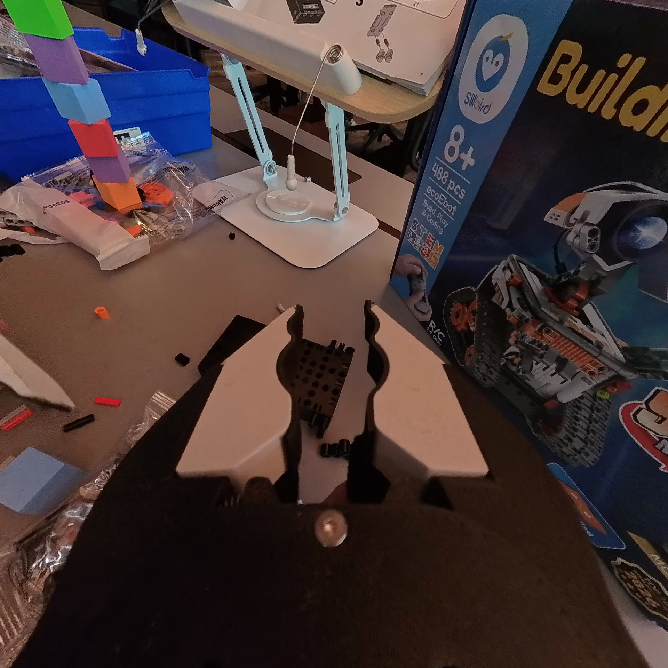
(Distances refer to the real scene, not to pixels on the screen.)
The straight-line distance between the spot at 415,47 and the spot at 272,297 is twenty-two centimetres.
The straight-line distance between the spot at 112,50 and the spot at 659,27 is sixty-eight centimetres.
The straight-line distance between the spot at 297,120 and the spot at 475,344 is two hundred thirty-three centimetres.
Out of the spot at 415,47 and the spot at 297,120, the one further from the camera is the spot at 297,120.
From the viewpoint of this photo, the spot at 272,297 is twenty-nine centimetres away.
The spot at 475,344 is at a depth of twenty-three centimetres.
